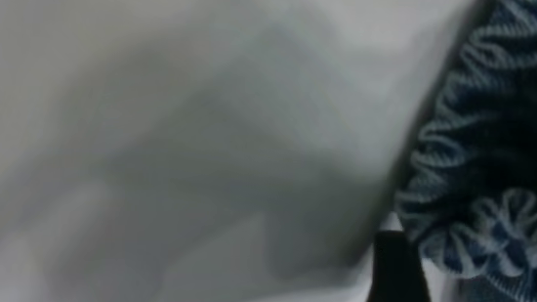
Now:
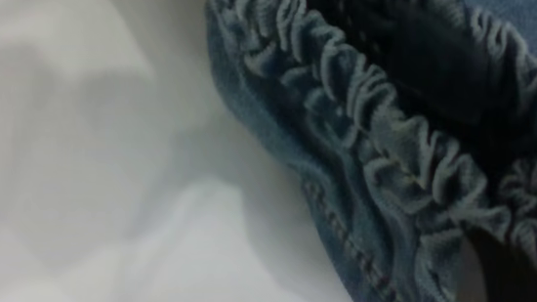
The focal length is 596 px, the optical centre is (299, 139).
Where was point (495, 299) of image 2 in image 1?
on the gripper
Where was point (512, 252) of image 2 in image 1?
on the gripper
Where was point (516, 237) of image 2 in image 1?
on the gripper
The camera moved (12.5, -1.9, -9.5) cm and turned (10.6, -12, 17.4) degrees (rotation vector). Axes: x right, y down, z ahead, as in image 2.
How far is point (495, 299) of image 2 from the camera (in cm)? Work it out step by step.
Match in image 1: it moves with the camera, so can't triangulate
Depth by eye ~ 10.0 cm
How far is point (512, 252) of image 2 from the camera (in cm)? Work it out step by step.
Match in image 1: it moves with the camera, so can't triangulate
Depth by eye ~ 11.5 cm
